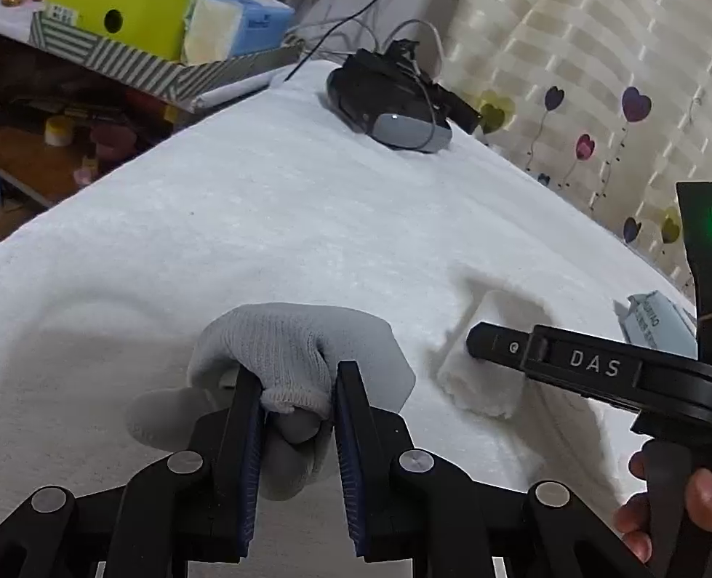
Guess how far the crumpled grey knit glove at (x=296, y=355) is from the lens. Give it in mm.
111 millimetres

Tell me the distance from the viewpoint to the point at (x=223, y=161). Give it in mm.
290 millimetres

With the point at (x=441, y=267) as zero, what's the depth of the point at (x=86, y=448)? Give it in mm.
-187 millimetres

